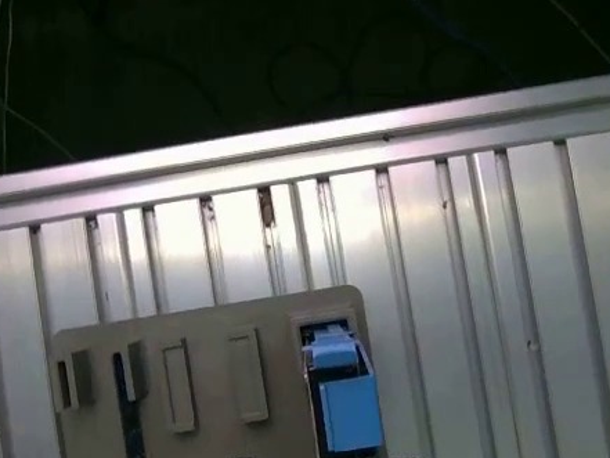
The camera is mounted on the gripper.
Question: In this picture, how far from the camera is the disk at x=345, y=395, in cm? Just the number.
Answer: 20.0

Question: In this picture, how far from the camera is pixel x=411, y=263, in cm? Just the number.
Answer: 36.5

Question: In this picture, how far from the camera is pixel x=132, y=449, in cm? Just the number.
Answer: 32.7

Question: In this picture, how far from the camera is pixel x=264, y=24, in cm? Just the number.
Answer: 123.7

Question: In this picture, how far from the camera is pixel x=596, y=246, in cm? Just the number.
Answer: 36.6

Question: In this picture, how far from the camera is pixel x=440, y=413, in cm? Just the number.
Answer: 35.3

